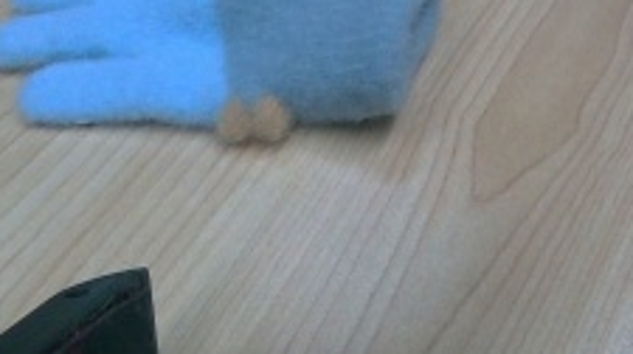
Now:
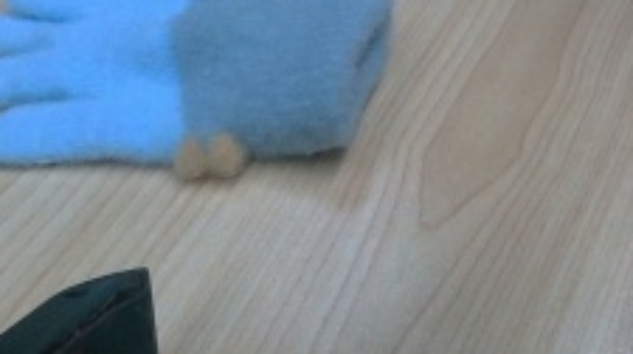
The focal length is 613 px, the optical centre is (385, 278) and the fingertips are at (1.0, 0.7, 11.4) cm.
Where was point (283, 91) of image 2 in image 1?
[333, 54]
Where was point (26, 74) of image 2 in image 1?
[65, 31]
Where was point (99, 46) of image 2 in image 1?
[141, 3]
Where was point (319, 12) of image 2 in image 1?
out of view
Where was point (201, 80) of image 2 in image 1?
[246, 40]
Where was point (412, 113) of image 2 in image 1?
[463, 82]
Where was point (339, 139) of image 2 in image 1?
[391, 105]
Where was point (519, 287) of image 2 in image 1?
[575, 266]
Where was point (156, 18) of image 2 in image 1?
out of view
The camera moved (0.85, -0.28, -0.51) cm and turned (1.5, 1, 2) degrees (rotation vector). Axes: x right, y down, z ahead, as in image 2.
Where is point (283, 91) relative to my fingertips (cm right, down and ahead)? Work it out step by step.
In image 1: (333, 54)
Lens distortion: small
Corrected for the turn = (333, 54) rotated by (-1.5, -1, -2) degrees = (315, 74)
Disparity in x = 315 − 283 = 32 px
Pixels from centre = 315 − 385 = -70 px
Depth = (focal length × move right − pixels from centre × move ahead) ÷ disparity = (613 × 0.85 − (-70) × (-0.51)) ÷ 32 = (521.05 − 35.7) ÷ 32 = 485.35 ÷ 32 = 15.2 cm
Right of the camera = (x − centre x) × depth ÷ focal length = (283 − 385) × 15.2 ÷ 613 = -2.5 cm
Down from the camera = (y − centre y) × depth ÷ focal length = (91 − 278) × 15.2 ÷ 613 = -4.6 cm
Offset = (right, down, depth) − fingertips = (-2.5, -4.6, 15.2) − (1.0, 0.7, 11.4) = (-3.5, -5.3, 3.8) cm
Between the fingers? no
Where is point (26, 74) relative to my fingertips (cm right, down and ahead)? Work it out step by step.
In image 1: (65, 31)
Lens distortion: small
Corrected for the turn = (65, 31) rotated by (-1.5, -1, -2) degrees = (46, 59)
Disparity in x = 46 − 26 = 20 px
Pixels from centre = 46 − 385 = -339 px
Depth = (focal length × move right − pixels from centre × move ahead) ÷ disparity = (613 × 0.85 − (-339) × (-0.51)) ÷ 20 = (521.05 − 172.89) ÷ 20 = 348.16 ÷ 20 = 17.4 cm
Right of the camera ≈ -10.3 cm
Down from the camera ≈ -5.9 cm
Offset = (right, down, depth) − fingertips = (-10.3, -5.9, 17.4) − (1.0, 0.7, 11.4) = (-11.3, -6.6, 6.0) cm
Between the fingers? no
